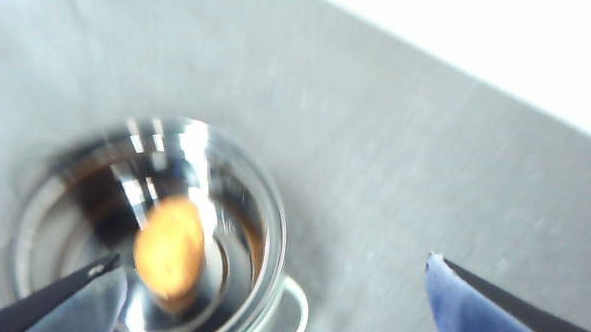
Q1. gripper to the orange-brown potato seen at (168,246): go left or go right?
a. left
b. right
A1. a. left

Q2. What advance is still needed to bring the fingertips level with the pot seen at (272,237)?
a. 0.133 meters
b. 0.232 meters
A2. b. 0.232 meters

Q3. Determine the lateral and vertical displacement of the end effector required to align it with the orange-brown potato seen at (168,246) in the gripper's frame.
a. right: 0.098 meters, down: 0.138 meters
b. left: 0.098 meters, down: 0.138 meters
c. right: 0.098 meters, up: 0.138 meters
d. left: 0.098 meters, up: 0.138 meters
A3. b. left: 0.098 meters, down: 0.138 meters

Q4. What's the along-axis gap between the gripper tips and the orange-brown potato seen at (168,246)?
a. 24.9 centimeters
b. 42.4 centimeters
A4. a. 24.9 centimeters

